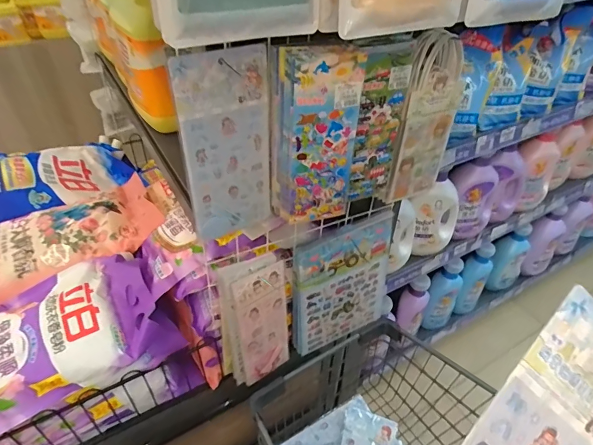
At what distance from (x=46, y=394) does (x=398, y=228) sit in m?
0.813

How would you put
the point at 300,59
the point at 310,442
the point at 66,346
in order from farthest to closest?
the point at 310,442
the point at 66,346
the point at 300,59

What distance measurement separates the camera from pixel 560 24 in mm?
924

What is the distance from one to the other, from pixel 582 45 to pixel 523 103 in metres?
0.225

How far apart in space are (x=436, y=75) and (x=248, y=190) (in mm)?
321

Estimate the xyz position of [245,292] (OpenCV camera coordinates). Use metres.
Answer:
(-0.086, 0.118, 0.666)

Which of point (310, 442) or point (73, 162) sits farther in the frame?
point (73, 162)

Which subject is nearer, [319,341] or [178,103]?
[178,103]

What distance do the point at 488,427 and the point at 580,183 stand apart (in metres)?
1.656

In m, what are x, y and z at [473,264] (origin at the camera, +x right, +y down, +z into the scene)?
(0.598, 0.142, 1.332)

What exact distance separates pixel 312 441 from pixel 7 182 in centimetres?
102.9

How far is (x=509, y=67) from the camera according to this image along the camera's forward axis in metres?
0.915

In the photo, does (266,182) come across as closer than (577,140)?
Yes

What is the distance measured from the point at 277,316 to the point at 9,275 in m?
0.550

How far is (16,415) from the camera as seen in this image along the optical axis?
2.074 ft

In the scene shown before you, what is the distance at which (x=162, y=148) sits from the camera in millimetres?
826

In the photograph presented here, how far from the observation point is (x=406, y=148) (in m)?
0.634

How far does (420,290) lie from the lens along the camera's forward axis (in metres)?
1.242

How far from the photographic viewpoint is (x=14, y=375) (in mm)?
636

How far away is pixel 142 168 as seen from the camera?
55.42 inches

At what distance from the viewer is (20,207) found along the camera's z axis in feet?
3.297

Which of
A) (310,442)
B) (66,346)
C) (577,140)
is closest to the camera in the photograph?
(66,346)

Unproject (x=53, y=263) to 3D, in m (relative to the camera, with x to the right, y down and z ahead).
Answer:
(-0.511, 0.087, 0.827)
